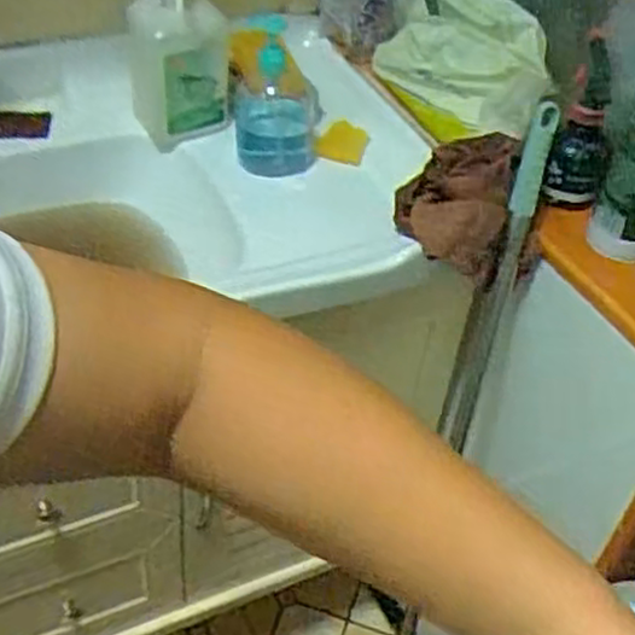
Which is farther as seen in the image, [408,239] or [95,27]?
[95,27]

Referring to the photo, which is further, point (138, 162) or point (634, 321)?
point (138, 162)

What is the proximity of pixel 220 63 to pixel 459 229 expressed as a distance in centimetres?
34.4

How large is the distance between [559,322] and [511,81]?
0.31 metres

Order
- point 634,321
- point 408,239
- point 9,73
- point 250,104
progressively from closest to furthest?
point 634,321
point 408,239
point 250,104
point 9,73

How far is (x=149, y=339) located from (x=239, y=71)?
748 mm

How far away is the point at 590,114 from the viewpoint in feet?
2.96

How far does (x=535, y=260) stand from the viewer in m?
0.89

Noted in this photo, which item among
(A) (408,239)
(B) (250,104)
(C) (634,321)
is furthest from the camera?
(B) (250,104)

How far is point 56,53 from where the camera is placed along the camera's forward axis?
43.85 inches

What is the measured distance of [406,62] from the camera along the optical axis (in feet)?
3.65

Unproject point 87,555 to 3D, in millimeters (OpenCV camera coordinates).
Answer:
(-258, 267, 999)

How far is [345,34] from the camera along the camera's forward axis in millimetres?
1226

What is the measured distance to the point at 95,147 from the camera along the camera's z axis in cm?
110.3

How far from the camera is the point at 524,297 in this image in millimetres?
898

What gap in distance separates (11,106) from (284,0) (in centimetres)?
42.0

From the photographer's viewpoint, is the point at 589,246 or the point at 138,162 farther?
the point at 138,162

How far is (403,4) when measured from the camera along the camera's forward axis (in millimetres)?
1112

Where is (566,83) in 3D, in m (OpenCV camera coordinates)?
(0.270, -0.253, 0.958)

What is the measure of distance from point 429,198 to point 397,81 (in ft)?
0.81

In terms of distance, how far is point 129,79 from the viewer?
3.495ft

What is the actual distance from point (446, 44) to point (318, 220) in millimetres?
265

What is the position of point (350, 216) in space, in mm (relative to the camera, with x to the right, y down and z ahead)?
(38, -116, 1017)
